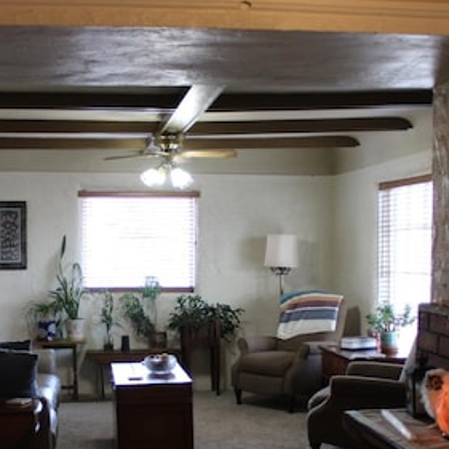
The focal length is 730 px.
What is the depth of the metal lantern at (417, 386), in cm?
261.3
